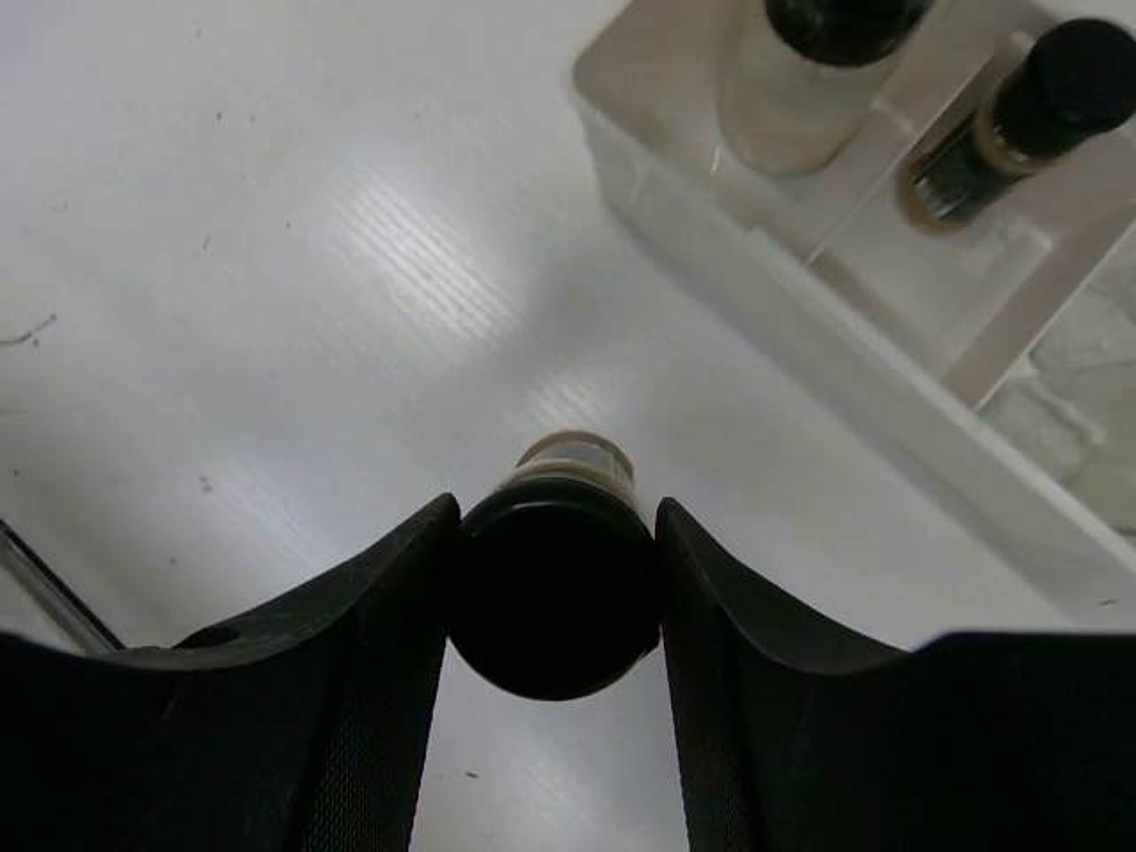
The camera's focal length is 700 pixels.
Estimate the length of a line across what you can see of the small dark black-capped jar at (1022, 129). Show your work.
Physical size ≈ 3.6 cm
Opposite edges: (995, 87), (1047, 167)
Apparent size = √((1047 − 995)² + (167 − 87)²) = 95 px
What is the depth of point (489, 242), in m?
0.34
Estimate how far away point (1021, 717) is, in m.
0.03
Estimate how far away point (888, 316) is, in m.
0.33
